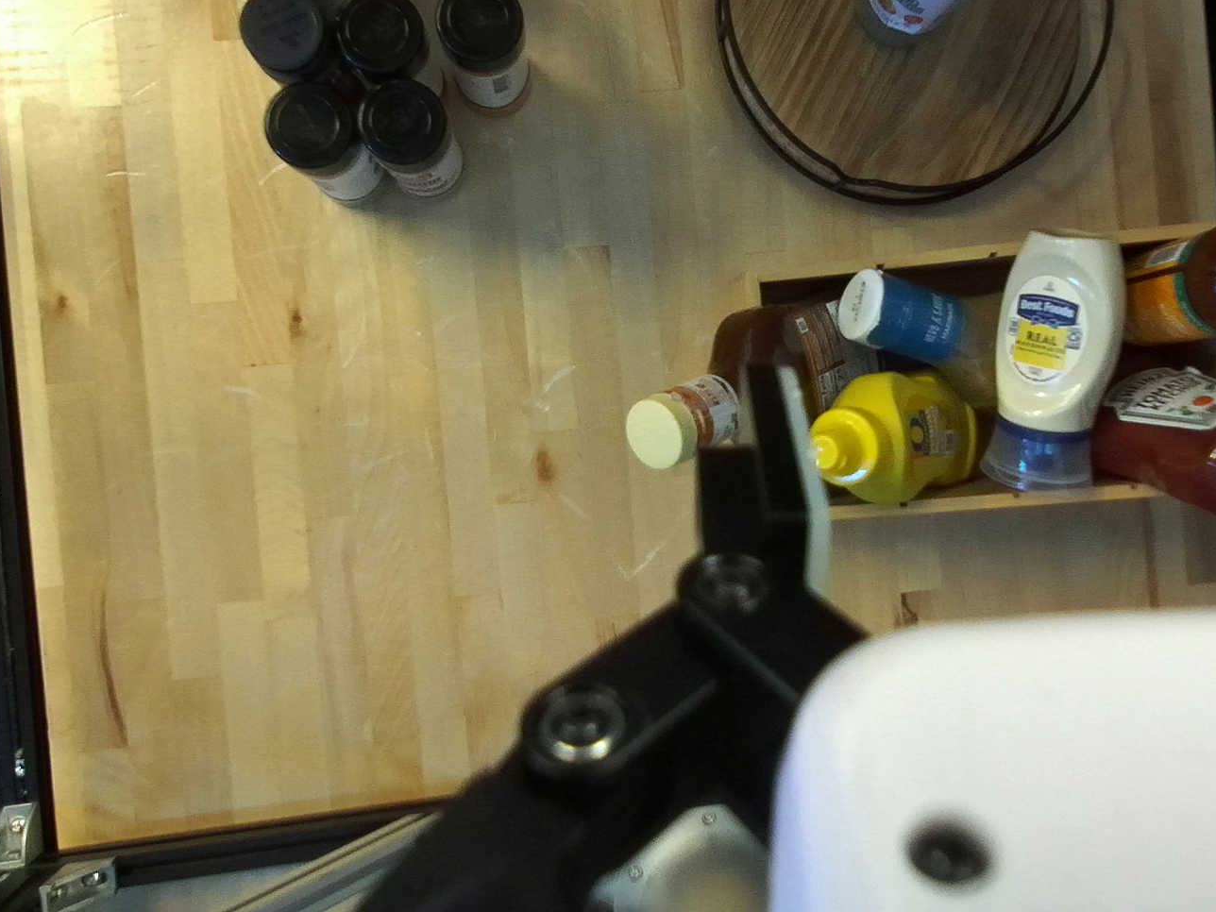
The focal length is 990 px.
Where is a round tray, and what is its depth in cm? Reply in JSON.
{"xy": [900, 124], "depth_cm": 61.5}
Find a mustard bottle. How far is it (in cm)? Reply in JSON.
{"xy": [893, 443], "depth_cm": 52.3}
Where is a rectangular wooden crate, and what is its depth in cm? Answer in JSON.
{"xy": [963, 273], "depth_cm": 57.0}
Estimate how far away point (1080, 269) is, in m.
0.504
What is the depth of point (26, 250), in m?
0.587
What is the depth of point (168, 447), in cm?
59.5
